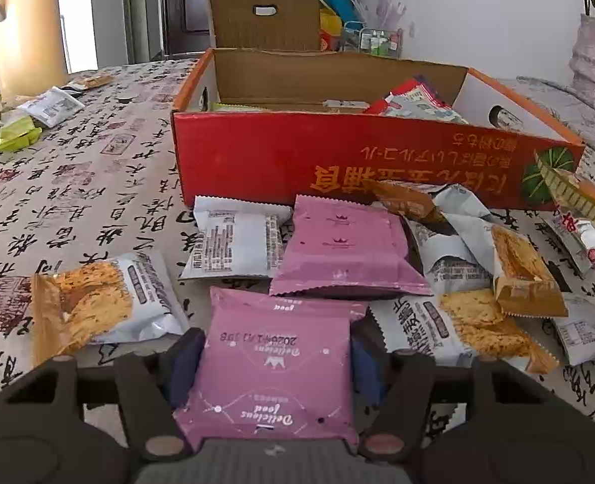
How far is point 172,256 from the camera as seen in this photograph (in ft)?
0.690

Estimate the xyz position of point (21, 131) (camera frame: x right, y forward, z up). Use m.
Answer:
(-0.303, 0.320, 0.123)

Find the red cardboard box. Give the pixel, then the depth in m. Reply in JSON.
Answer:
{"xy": [334, 154], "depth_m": 0.228}

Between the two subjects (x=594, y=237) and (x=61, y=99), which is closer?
(x=594, y=237)

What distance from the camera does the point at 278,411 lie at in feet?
0.366

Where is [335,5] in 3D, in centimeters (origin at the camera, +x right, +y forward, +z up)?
(29.4, 229.6, 168.2)

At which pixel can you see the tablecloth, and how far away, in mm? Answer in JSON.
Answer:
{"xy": [93, 209], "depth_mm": 241}

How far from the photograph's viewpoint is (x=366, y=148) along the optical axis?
227 millimetres

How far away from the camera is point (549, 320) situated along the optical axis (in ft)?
0.588

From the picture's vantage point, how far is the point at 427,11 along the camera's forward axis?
1.536 meters

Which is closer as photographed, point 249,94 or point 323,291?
point 323,291

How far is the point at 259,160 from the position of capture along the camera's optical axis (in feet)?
0.743

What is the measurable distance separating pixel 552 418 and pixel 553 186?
167mm

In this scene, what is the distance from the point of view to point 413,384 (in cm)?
8.2

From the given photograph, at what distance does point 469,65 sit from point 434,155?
1385mm

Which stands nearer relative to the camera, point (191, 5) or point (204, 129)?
point (204, 129)

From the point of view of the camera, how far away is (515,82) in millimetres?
705

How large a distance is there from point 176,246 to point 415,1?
2.024 metres

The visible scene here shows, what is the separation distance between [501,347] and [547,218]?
196mm
